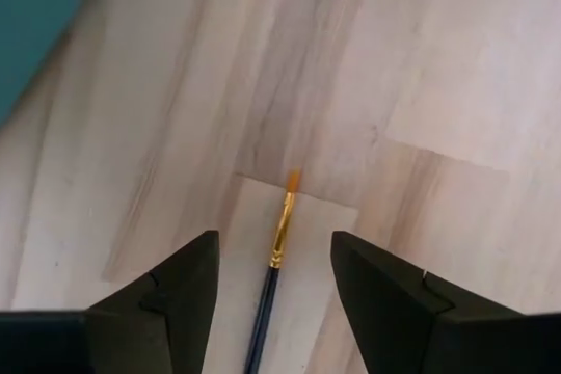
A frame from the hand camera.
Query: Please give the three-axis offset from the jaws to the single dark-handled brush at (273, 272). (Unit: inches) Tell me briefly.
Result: I'd say 0.0in left, 0.5in down and 0.2in forward.
